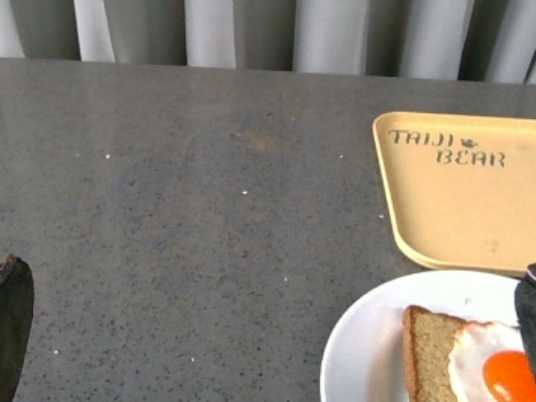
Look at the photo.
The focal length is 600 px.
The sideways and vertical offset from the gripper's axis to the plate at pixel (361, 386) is 7 centimeters right and 21 centimeters down.
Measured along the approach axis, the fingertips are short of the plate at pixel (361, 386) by 14 centimeters.
